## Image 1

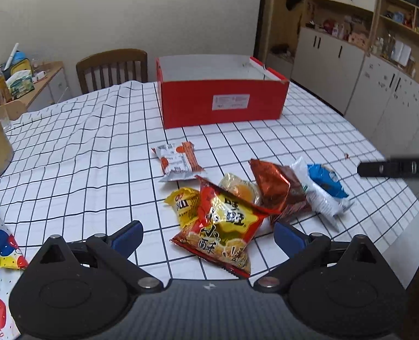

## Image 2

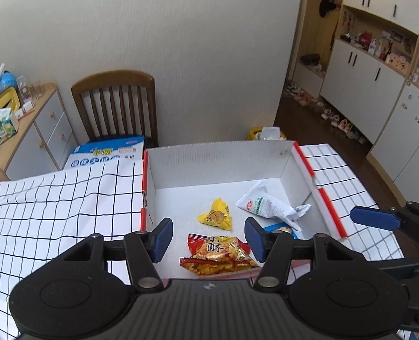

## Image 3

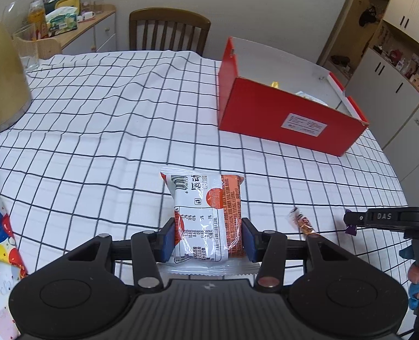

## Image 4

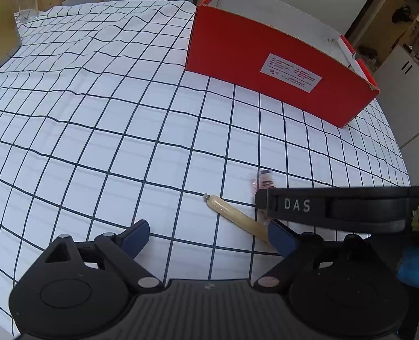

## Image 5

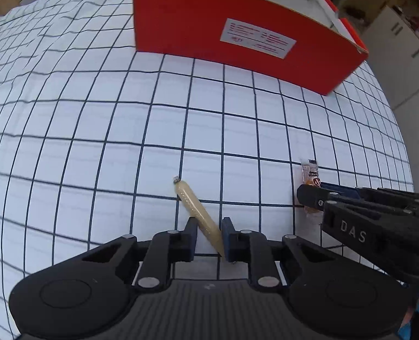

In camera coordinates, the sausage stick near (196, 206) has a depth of 16.4 centimetres.
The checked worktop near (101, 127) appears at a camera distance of 17.7 centimetres.
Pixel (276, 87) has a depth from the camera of 23.9 centimetres.
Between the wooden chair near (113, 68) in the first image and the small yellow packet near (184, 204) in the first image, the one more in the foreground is the small yellow packet.
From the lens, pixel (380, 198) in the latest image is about 12.3 centimetres away.
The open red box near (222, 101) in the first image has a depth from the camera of 39.5 centimetres.
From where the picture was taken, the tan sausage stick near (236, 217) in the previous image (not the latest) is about 18.4 centimetres away.
